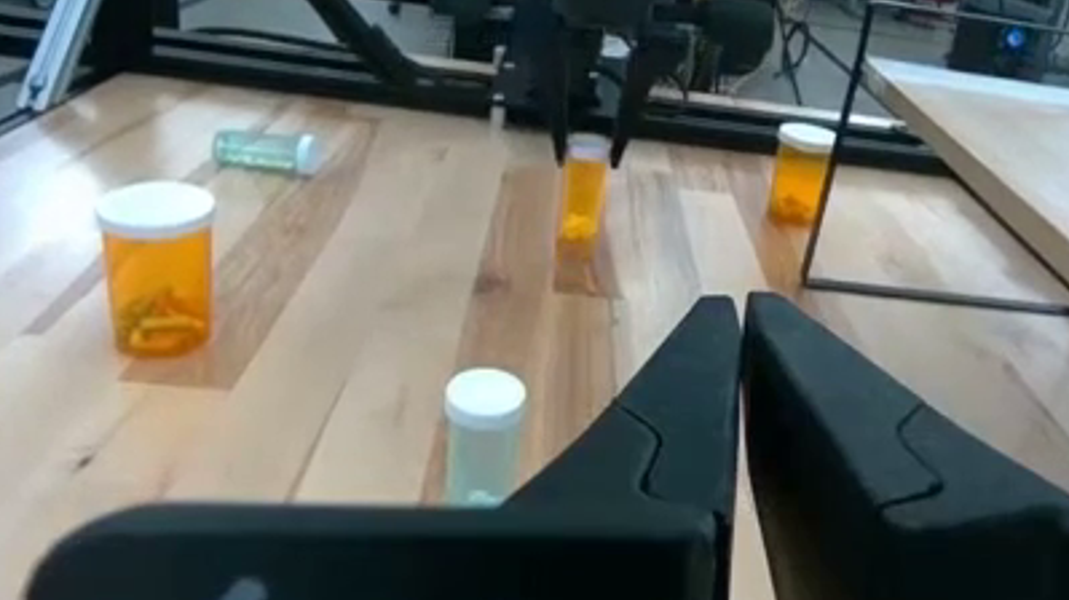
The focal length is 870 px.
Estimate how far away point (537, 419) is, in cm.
37.9
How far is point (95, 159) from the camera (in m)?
0.547
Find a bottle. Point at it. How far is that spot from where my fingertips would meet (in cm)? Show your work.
Where the fingertips would meet: pixel (743, 329), depth ≈ 10.9 cm
Bottle: pixel (258, 151), depth ≈ 57.9 cm
Ahead = object depth − fingertip depth = 57.9 − 10.9 = 47.0 cm
Right of the fingertips ≈ -28.1 cm
Down from the fingertips ≈ -4.0 cm
Total distance = √(ahead² + right² + down²) = √(47.0² + (-28.1)² + (-4.0)²) = 54.9 cm
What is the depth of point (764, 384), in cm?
8.6
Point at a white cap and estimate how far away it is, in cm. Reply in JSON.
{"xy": [151, 210], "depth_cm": 36.0}
